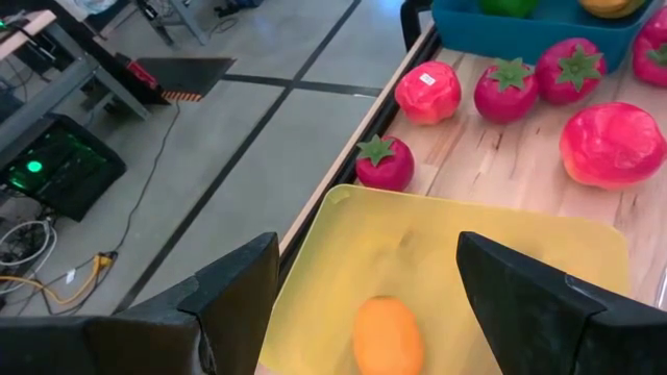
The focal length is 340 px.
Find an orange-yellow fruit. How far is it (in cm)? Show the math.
Position in the image: (388, 342)
Edges: (353, 335), (420, 335)
Size in pixels = 420 − 353 = 67 px
Real size ≈ 5.5 cm
Distance = focal length × real size / size in pixels = 340 × 5.5 / 67 = 27.9 cm
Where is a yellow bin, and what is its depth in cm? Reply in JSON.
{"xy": [378, 250], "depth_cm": 37.4}
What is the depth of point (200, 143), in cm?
214.0
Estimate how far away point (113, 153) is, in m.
2.253
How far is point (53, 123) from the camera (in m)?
1.966
